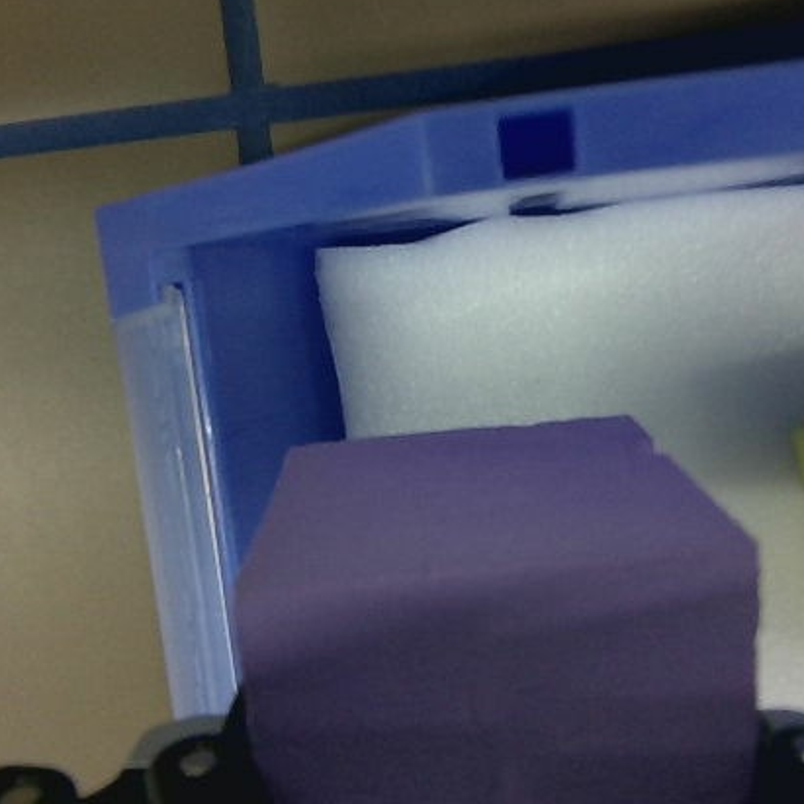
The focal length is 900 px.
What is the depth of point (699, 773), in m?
0.111
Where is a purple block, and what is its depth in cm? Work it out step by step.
Location: (491, 617)
Endpoints: (237, 610), (756, 610)
Span in pixels = 756 − 237 = 519 px
Real span ≈ 6.0 cm
Distance from the camera = focal length × real span / span in pixels = 900 × 6.0 / 519 = 10.4 cm
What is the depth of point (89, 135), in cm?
26.1
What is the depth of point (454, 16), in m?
0.247
